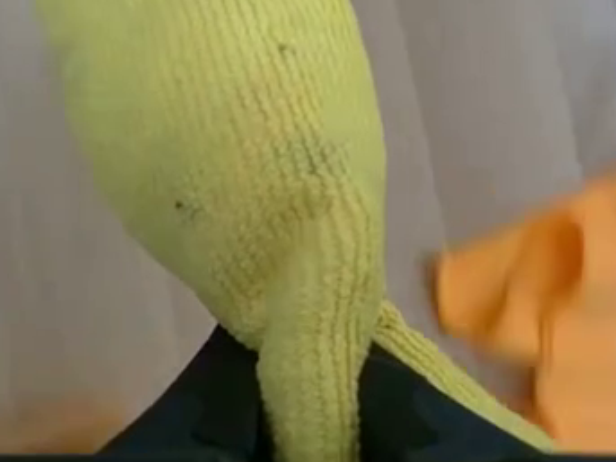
Query: Tell me which of the spot at pixel [94, 360] and the spot at pixel [241, 374] is more distant from the lens. Return JSON.
Result: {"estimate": "spot at pixel [94, 360]"}
Query: please estimate depth for the yellow roll near [313, 320]
Use cm. Return JSON.
Result: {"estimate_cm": 8.2}
Query: distance camera the spot at pixel [376, 27]
Use cm. Return JSON.
Result: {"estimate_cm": 28.9}
Query: Tell me which of the spot at pixel [194, 193] and the spot at pixel [392, 390] sits nearer to the lens. Return JSON.
Result: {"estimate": "spot at pixel [392, 390]"}
Query: How far away does the spot at pixel [480, 186] sit from the point where this was shot? Use cm. Return JSON.
Result: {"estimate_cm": 31.0}
Query: Give the depth of the spot at pixel [354, 133] relative to the camera. Use cm. Return JSON.
Result: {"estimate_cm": 9.8}
Query: Estimate the real-world distance between the yellow roll near [313, 320] and the spot at pixel [241, 374]. Use cm. Return JSON.
Result: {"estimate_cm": 1.4}
Query: Please compute the straight-line distance between the spot at pixel [194, 193] and the spot at pixel [94, 360]. Use cm. Return JSON.
Result: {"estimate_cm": 16.4}
